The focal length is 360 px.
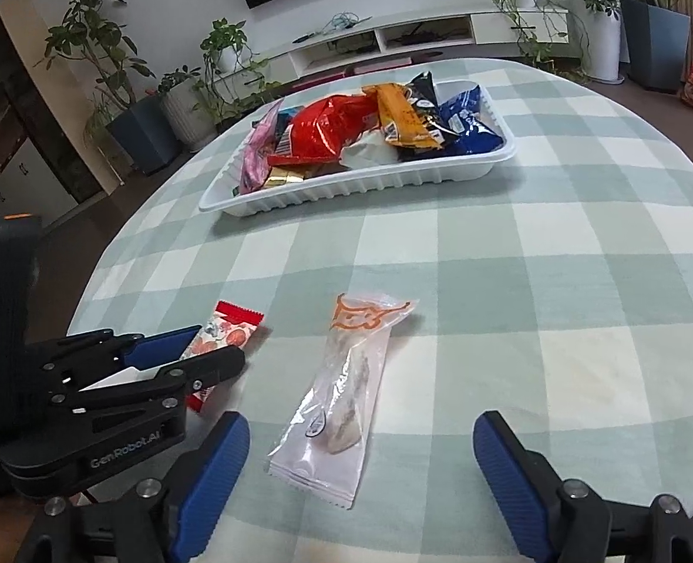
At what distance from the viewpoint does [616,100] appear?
1232 mm

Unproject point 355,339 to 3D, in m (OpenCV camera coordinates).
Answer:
(0.004, 0.027, 0.171)

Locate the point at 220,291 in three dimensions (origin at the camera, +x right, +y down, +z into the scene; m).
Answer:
(-0.095, 0.006, 0.260)

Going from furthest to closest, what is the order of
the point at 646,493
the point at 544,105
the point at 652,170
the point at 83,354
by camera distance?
the point at 544,105, the point at 652,170, the point at 83,354, the point at 646,493

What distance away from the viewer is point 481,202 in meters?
0.238

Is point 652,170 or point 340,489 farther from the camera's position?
point 652,170

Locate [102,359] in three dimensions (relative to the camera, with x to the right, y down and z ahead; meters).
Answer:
(-0.137, 0.039, 0.165)

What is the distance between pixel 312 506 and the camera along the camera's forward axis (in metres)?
0.135

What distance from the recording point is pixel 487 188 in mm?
247

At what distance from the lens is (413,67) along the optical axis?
0.482 metres

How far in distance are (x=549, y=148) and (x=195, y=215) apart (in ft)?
1.168

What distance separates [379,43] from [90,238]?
2224 millimetres

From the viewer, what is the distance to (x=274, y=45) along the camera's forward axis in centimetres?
185.7

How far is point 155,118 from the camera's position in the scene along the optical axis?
2007mm

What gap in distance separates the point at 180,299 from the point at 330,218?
13.7 centimetres

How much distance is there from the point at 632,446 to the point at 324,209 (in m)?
0.260

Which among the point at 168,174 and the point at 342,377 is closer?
the point at 342,377

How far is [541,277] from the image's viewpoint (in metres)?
0.182

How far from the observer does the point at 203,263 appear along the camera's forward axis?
29.4 centimetres

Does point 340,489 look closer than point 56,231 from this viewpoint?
Yes

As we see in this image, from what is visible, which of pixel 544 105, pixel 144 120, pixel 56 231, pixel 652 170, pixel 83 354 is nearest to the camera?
pixel 83 354

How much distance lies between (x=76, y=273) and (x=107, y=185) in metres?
1.071

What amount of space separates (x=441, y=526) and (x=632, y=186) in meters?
0.268
